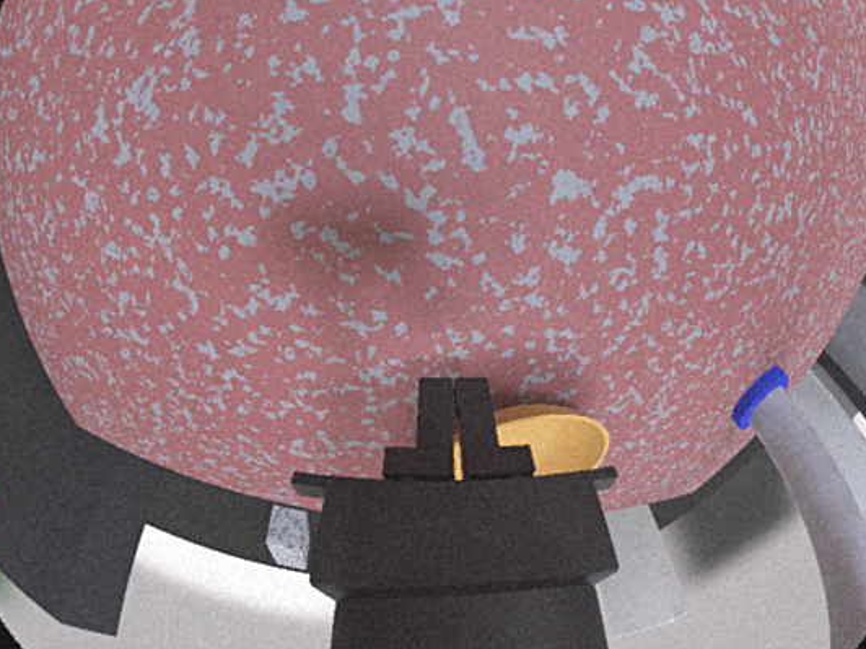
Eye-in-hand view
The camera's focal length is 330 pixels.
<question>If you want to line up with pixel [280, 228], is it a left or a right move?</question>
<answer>left</answer>
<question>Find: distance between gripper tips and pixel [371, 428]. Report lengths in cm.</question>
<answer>9.4</answer>
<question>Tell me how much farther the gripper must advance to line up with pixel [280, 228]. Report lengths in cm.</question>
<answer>2.6</answer>
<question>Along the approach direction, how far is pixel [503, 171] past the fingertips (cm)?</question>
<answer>3.1</answer>
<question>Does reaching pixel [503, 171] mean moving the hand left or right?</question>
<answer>right</answer>
